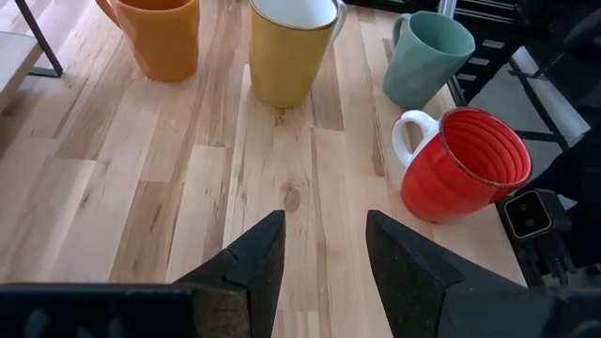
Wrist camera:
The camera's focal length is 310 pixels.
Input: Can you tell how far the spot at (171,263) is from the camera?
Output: 265mm
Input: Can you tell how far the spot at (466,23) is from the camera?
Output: 597mm
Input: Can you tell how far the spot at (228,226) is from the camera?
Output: 292mm
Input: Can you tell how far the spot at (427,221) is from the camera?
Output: 336mm
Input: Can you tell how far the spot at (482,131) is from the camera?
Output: 299mm
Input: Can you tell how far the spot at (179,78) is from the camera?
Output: 376mm
